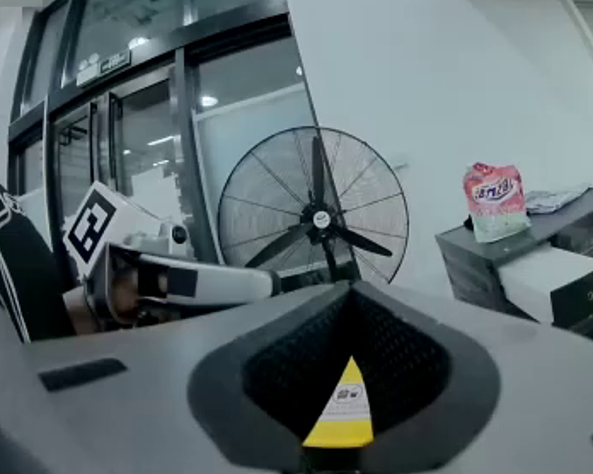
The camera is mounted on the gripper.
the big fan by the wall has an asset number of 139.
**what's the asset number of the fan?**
139

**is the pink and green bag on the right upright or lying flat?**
upright

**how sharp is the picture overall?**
it's a bit soft and blurry, with wide-angle distortion.

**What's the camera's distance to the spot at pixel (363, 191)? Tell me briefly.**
Its depth is about 1061 mm.

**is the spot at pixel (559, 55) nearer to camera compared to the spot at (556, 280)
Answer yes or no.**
no

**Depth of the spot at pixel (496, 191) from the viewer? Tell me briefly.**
That's 647 mm.

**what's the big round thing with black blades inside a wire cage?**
it's a large fan.

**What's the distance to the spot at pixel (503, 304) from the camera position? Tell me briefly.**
Its depth is about 536 mm.

